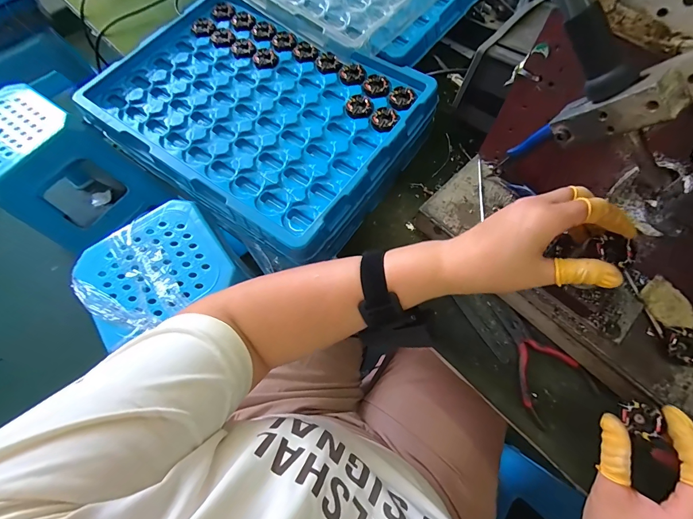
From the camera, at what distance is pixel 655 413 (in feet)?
0.855

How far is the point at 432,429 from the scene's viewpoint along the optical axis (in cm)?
44.2

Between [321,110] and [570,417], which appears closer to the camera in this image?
[570,417]

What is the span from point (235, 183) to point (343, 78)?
191 mm

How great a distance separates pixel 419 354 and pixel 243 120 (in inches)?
15.76

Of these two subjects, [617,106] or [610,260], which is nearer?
[617,106]

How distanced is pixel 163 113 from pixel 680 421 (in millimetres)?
598

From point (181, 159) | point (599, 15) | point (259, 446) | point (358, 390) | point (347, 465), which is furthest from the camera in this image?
point (358, 390)

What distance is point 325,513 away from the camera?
229 mm

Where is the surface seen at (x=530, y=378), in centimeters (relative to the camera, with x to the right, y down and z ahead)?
(18.6, 11.9, 33.8)

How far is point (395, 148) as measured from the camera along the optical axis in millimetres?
376

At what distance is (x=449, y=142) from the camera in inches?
17.74

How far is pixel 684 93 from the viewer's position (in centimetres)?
15.5

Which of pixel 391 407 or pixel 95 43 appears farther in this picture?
pixel 95 43

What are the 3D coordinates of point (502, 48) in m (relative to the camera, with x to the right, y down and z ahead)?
(0.151, -0.204, 0.314)

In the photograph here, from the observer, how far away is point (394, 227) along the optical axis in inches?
16.14

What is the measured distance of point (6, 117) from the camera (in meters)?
0.961

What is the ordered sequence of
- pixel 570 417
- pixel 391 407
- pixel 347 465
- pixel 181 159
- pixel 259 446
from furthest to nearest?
pixel 391 407 → pixel 181 159 → pixel 570 417 → pixel 347 465 → pixel 259 446

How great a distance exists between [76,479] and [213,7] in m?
0.559

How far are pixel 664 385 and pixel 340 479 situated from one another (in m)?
0.280

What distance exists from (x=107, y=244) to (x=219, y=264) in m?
0.249

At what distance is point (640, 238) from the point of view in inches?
11.71

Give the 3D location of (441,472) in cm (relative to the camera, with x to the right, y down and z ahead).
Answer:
(11.6, 25.9, 41.7)
